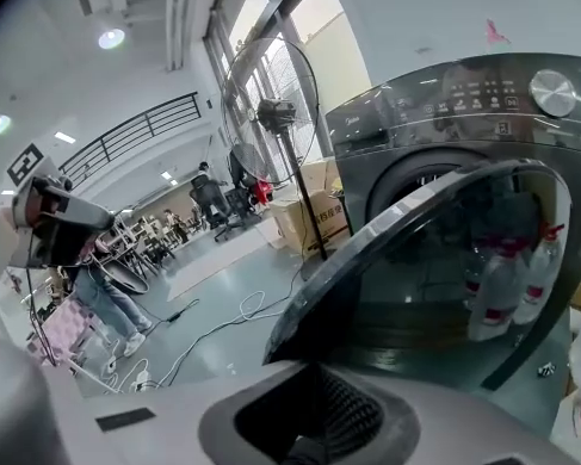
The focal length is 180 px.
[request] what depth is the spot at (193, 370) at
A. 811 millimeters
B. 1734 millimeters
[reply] A
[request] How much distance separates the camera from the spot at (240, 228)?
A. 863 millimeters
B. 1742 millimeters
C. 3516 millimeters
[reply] C
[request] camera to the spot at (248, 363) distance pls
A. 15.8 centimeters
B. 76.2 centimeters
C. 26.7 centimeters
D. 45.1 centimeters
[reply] B
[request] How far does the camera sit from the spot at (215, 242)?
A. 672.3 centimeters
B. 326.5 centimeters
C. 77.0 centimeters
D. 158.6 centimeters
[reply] B
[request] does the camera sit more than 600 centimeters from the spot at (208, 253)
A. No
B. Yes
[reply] A
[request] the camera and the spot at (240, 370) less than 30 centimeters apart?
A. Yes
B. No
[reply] B
